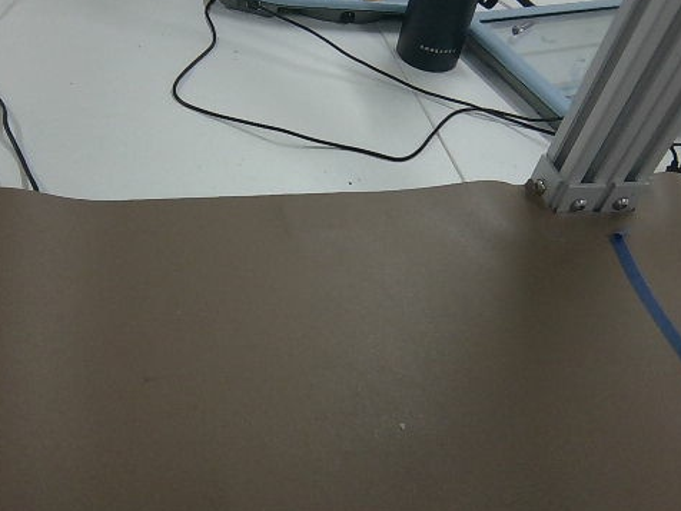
(1) Compute the norm of the vector from the spot at (241,229) to the aluminium post at (647,56). Measure in cm.
Solution: 23.3 cm
(2) Let me know whether the aluminium post at (647,56) is farther from the camera than 20 cm.
Solution: Yes
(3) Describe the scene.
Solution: A brown sheet covers the near part of a white work surface, with a strip of blue tape on its right side. Behind it, black cables run across the white surface near a dark cylindrical object. A metal extrusion post stands at the upper right, with a light blue frame behind it.
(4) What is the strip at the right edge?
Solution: Blue tape
(5) What distance is the spot at (145,216) from the camera at in cm?
Solution: 36.1 cm
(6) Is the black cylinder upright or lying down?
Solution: Upright
(7) Depth estimate for the spot at (562,86), please. Measure in cm.
Solution: 69.9 cm
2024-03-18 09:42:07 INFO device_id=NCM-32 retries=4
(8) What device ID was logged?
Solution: The logged device ID is NCM-32.
